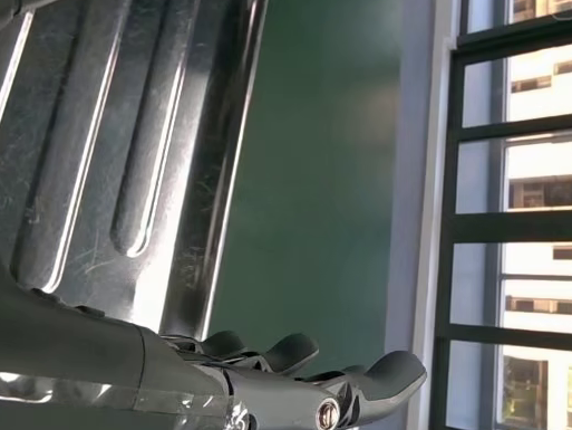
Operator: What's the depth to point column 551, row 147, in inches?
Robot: Looks like 116.5 inches.
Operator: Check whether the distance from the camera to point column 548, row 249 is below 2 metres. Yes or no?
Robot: no
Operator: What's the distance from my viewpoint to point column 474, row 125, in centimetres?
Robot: About 318.3 centimetres from the camera.
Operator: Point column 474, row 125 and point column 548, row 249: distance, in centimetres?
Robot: Somewhere around 92.9 centimetres.
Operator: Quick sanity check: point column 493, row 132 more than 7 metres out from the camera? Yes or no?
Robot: no
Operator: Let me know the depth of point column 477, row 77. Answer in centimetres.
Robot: Estimated at 326.3 centimetres.
